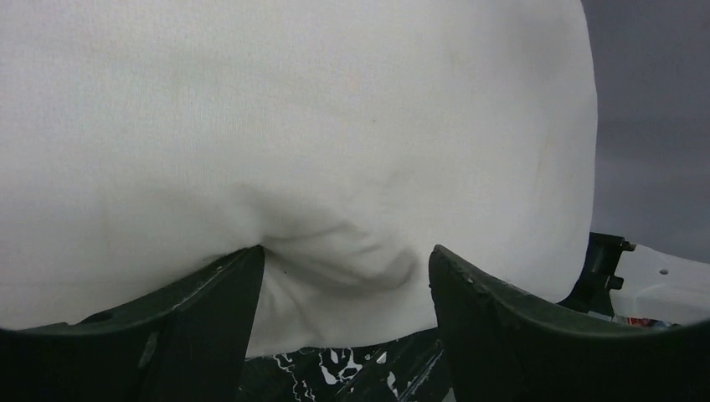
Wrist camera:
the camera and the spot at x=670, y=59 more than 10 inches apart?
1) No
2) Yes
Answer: 2
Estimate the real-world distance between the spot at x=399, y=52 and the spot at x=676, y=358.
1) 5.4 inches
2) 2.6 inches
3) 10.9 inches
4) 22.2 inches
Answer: 1
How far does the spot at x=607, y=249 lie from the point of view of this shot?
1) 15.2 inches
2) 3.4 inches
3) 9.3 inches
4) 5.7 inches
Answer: 1
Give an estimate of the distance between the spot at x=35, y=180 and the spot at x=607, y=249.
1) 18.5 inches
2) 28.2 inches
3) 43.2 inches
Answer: 1
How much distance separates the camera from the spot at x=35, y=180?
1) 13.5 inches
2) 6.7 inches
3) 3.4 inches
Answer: 3
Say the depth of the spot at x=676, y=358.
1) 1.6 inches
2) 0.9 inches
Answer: 1
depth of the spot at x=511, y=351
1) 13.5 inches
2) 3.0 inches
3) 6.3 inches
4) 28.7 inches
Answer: 2
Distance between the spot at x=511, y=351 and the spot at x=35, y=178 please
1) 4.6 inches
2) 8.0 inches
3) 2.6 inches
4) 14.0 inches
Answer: 1
